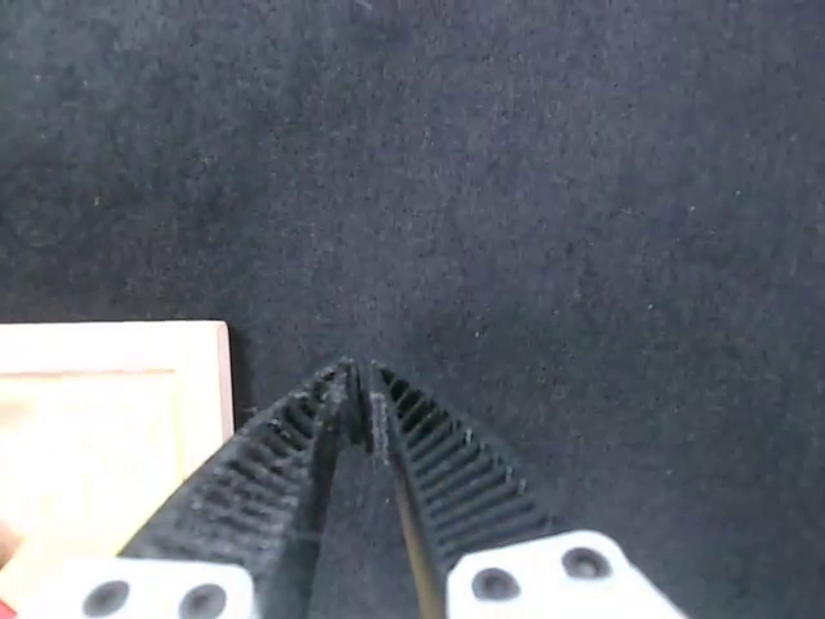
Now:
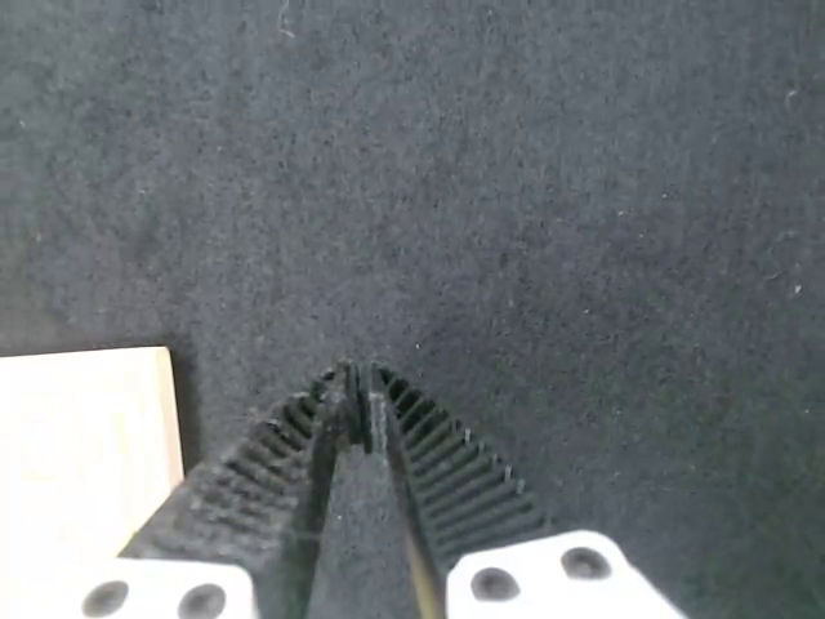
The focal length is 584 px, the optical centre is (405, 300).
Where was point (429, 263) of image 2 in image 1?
[494, 249]
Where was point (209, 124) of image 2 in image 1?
[278, 94]
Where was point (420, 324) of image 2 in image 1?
[481, 310]
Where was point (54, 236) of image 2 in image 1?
[114, 201]
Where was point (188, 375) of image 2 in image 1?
[244, 350]
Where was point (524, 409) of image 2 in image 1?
[580, 401]
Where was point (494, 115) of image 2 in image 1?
[570, 100]
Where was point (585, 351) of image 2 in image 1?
[647, 346]
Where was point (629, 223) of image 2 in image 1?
[700, 219]
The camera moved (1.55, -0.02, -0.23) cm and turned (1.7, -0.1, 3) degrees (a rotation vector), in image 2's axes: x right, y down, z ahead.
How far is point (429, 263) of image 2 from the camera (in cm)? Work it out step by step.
In image 1: (494, 249)
Lens distortion: small
Without the rotation = (494, 249) rotated by (-1.7, 0.1, -3) degrees = (493, 262)
Disparity in x = 493 − 429 = 64 px
Pixels from centre = 493 − 405 = 88 px
Depth = (focal length × move right − pixels from centre × move ahead) ÷ disparity = (584 × 1.55 − 88 × (-0.23)) ÷ 64 = (905.2 − (-20.24)) ÷ 64 = 925.44 ÷ 64 = 14.5 cm
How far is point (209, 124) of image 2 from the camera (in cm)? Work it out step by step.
In image 1: (278, 94)
Lens distortion: small
Without the rotation = (278, 94) rotated by (-1.7, 0.1, -3) degrees = (270, 120)
Disparity in x = 270 − 209 = 61 px
Pixels from centre = 270 − 405 = -135 px
Depth = (focal length × move right − pixels from centre × move ahead) ÷ disparity = (584 × 1.55 − (-135) × (-0.23)) ÷ 61 = (905.2 − 31.05) ÷ 61 = 874.15 ÷ 61 = 14.3 cm
